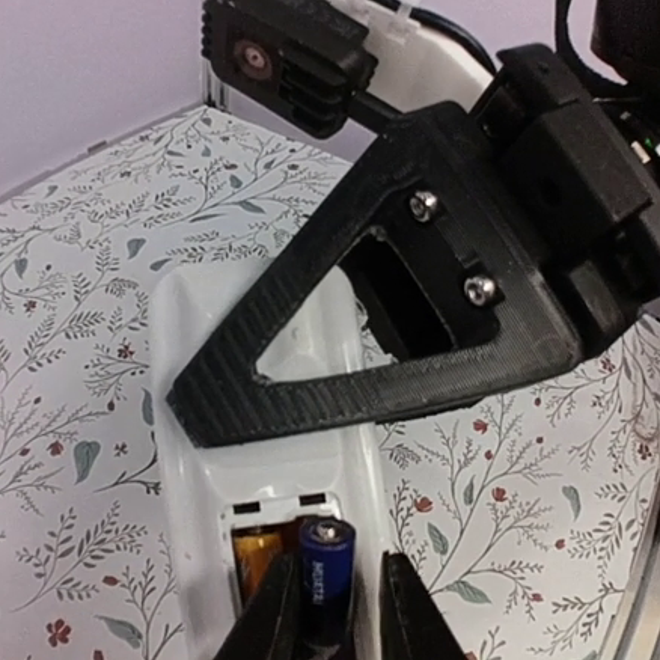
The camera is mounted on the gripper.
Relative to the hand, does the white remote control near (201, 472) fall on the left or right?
Going by the photo, left.
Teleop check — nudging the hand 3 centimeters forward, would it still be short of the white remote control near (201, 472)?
No.
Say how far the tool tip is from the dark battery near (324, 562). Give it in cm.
About 1.2 centimeters.
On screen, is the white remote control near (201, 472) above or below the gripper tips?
The white remote control near (201, 472) appears above the gripper tips in the photo.
